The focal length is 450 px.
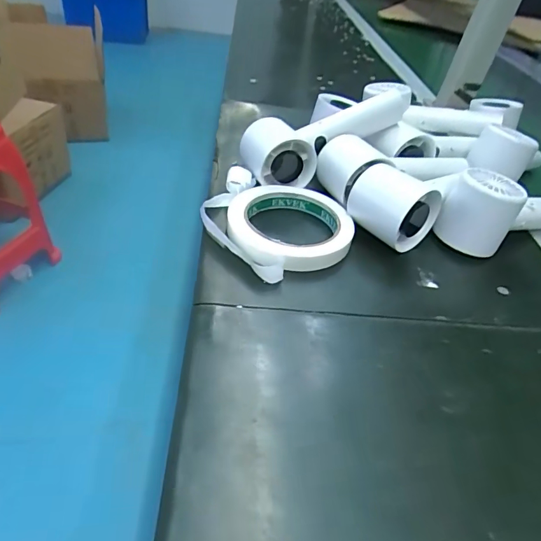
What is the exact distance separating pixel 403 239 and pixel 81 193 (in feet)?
5.215

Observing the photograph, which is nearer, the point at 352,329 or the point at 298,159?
the point at 352,329

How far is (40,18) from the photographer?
1.667 metres

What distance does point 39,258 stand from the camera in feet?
4.326

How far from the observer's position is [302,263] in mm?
340

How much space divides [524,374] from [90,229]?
1.792m

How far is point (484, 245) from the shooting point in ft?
1.237

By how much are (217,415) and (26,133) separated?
144.8cm

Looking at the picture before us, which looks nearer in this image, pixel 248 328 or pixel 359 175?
pixel 248 328

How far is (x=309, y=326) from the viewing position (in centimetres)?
30.1

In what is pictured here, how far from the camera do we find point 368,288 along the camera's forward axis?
342mm

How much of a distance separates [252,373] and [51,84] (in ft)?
5.706

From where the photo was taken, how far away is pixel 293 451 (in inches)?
9.20

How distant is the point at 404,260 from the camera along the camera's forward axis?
37.4 centimetres

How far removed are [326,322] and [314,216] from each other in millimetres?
130

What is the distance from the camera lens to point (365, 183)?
0.370m

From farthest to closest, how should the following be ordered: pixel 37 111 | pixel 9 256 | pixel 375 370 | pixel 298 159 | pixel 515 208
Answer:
1. pixel 37 111
2. pixel 9 256
3. pixel 298 159
4. pixel 515 208
5. pixel 375 370

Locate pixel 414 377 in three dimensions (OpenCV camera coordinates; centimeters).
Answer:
(9.0, 6.7, 27.9)

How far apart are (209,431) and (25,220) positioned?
1291 millimetres

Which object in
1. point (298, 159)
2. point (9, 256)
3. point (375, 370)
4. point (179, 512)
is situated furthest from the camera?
point (9, 256)

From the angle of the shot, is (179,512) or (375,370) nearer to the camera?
(179,512)

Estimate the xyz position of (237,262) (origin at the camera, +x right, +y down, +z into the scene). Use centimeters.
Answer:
(-2.6, -0.6, 34.5)

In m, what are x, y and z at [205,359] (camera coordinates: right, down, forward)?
(-0.039, 0.054, 0.270)
